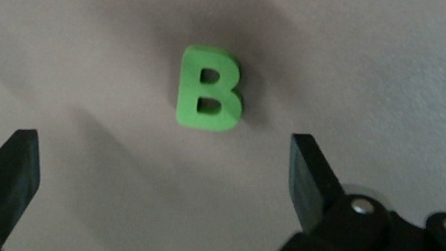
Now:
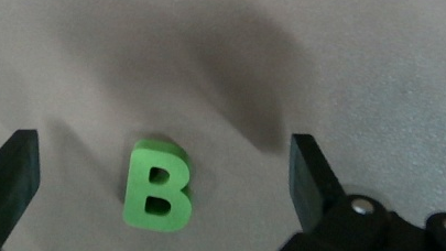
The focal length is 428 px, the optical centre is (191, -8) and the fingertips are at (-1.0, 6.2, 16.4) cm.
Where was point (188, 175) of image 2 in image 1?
[238, 75]
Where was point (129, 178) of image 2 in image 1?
[182, 80]
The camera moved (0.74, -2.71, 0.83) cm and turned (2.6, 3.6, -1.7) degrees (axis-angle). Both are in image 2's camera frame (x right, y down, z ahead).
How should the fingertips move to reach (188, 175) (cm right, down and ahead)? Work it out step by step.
Same point in image 1: (238, 75)
Lens distortion: small
With the camera's turn undone = (238, 75) rotated by (-2.6, -3.6, 1.7) degrees = (208, 96)
Parallax in y = 96 − 175 = -79 px
Pixels from centre = 96 − (-8) = 104 px
Depth = (focal length × move down − pixels from centre × move ahead) / parallax = (428 × (-2.71) − 104 × 0.83) / (-79) = (-1159.88 − 86.32) / (-79) = -1246.2 / (-79) = 15.8 cm
Right of the camera = (x − centre x) × depth / focal length = (188 − 191) × 15.8 / 428 = -0.1 cm
Down from the camera = (y − centre y) × depth / focal length = (175 − (-8)) × 15.8 / 428 = 6.8 cm
From the fingertips = (right, down, depth) − fingertips = (-0.1, 6.8, 15.8) − (-1.0, 6.2, 16.4) = (0.9, 0.6, -0.6) cm
Would the fingertips close on that exact spot? yes
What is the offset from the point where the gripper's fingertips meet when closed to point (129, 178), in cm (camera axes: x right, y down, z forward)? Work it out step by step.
Same point in image 1: (182, 80)
Lens distortion: small
With the camera's turn undone = (182, 80) rotated by (-2.6, -3.6, 1.7) degrees = (152, 100)
Parallax in y = 100 − 178 = -78 px
Pixels from centre = 100 − (-8) = 108 px
Depth = (focal length × move down − pixels from centre × move ahead) / parallax = (428 × (-2.71) − 108 × 0.83) / (-78) = (-1159.88 − 89.64) / (-78) = -1249.52 / (-78) = 16.0 cm
Right of the camera = (x − centre x) × depth / focal length = (129 − 191) × 16.0 / 428 = -2.3 cm
Down from the camera = (y − centre y) × depth / focal length = (178 − (-8)) × 16.0 / 428 = 7.0 cm
From the fingertips = (right, down, depth) − fingertips = (-2.3, 7.0, 16.0) − (-1.0, 6.2, 16.4) = (-1.3, 0.8, -0.4) cm
Would the fingertips close on that exact spot? yes
